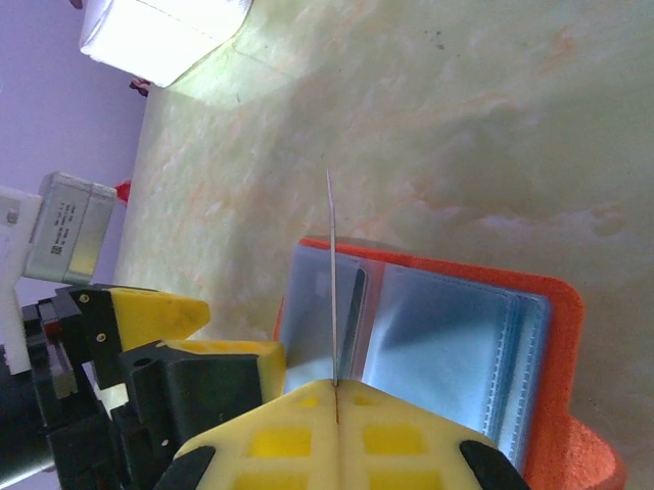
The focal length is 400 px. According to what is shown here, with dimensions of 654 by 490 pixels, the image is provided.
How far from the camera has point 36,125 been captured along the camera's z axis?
54.9 centimetres

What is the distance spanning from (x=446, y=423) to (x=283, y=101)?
9.02 inches

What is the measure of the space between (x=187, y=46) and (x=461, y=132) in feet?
1.054

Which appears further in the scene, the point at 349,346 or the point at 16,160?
the point at 16,160

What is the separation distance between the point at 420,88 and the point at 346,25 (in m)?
0.078

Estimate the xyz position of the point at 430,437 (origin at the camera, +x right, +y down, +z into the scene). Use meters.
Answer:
(0.017, 0.032, 0.066)

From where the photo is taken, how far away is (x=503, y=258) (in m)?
0.128

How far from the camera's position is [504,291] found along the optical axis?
11.5 centimetres

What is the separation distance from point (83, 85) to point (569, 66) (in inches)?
25.97

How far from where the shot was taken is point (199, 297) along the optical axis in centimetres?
30.7

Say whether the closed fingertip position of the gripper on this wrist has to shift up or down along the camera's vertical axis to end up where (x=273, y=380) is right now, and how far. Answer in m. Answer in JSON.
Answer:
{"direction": "down", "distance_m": 0.022}

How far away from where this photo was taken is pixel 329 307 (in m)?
0.174

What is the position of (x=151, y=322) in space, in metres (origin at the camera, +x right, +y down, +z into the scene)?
(-0.110, 0.047, 0.244)

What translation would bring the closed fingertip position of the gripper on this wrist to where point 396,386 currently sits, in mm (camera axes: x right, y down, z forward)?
(22, 13, 47)

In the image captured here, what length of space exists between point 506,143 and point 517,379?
76 millimetres

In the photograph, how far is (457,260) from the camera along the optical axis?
0.463ft

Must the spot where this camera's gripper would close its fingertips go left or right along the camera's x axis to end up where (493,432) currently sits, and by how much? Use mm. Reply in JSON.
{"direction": "right", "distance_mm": 44}

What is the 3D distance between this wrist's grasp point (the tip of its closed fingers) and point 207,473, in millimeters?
41

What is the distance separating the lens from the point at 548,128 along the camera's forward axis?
0.407 feet

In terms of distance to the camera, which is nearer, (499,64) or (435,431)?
(435,431)

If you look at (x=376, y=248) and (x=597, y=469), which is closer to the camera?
(x=597, y=469)

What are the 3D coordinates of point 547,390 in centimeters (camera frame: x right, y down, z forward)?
(5.9, 3.9, 10.7)

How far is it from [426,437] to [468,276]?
0.072 metres

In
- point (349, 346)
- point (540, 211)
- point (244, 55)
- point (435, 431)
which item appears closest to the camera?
point (435, 431)

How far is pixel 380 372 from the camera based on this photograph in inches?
5.79

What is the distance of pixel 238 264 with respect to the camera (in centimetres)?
26.6

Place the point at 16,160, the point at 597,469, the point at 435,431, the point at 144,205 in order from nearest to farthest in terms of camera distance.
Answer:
the point at 435,431 < the point at 597,469 < the point at 144,205 < the point at 16,160
